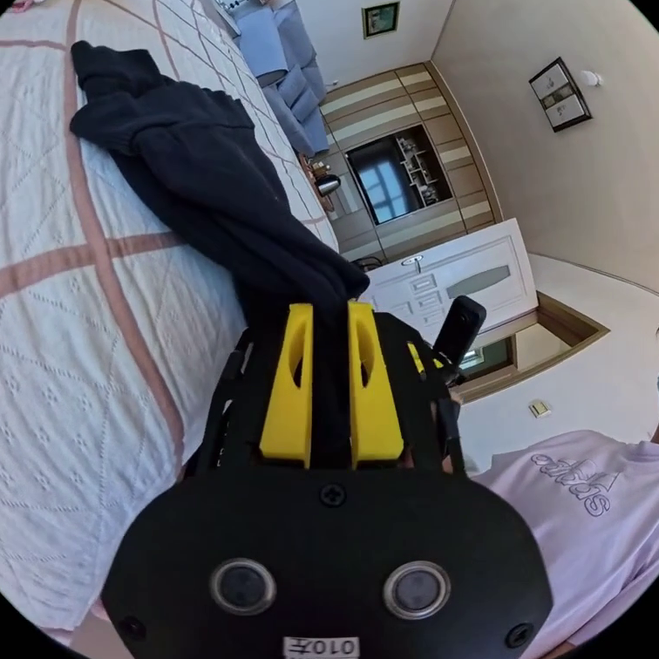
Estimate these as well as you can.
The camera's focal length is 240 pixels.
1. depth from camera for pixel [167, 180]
0.125 metres
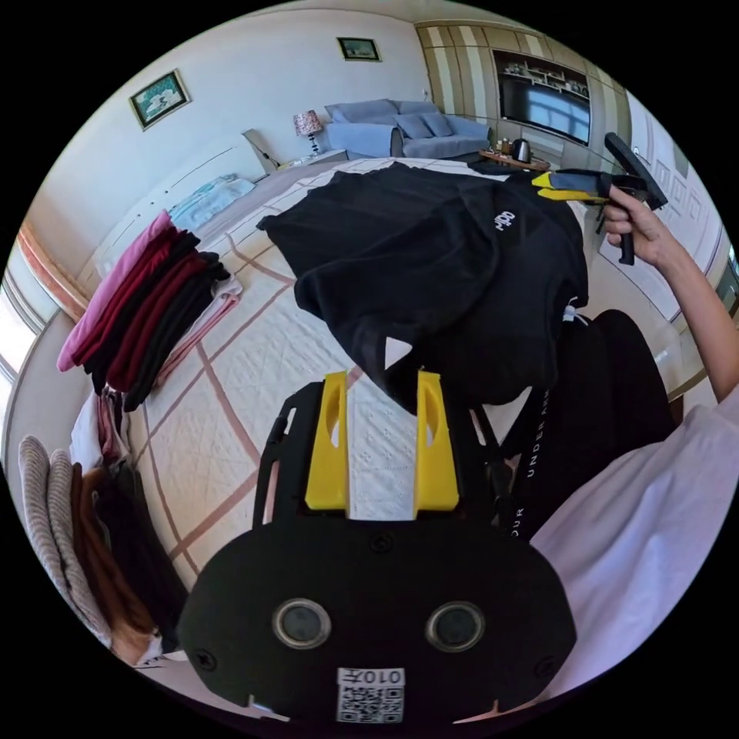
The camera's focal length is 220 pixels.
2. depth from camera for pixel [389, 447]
0.196 metres
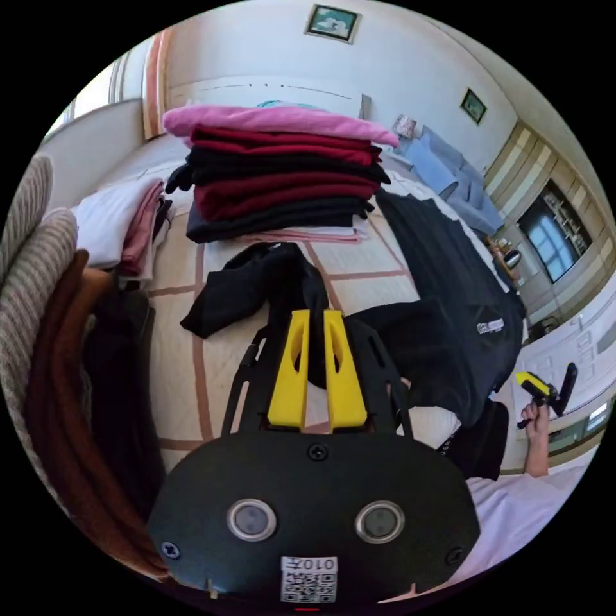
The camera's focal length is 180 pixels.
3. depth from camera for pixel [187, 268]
0.253 metres
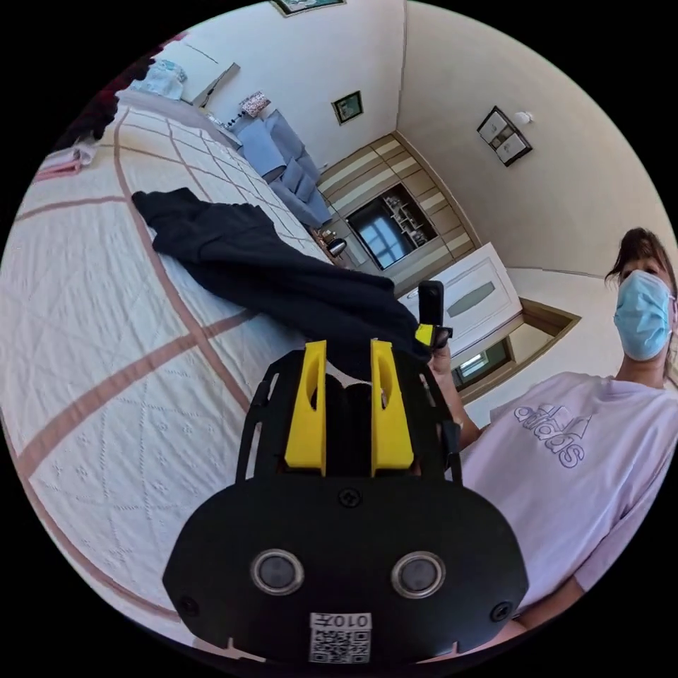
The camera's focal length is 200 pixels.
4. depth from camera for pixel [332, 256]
2.421 metres
